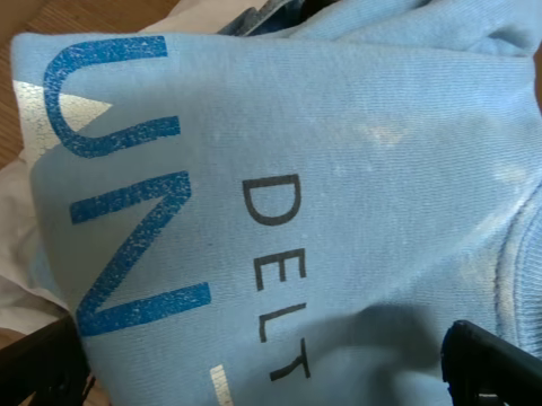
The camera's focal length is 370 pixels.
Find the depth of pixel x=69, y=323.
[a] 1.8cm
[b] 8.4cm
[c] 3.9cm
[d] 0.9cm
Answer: [b] 8.4cm
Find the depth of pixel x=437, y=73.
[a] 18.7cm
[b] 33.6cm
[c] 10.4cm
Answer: [c] 10.4cm
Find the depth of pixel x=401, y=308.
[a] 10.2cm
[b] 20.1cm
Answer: [a] 10.2cm
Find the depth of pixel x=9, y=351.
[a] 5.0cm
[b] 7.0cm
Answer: [b] 7.0cm
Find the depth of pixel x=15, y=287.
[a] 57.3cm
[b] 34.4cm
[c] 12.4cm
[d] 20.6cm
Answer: [d] 20.6cm
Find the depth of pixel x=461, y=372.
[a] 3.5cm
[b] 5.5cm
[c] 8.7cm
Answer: [c] 8.7cm
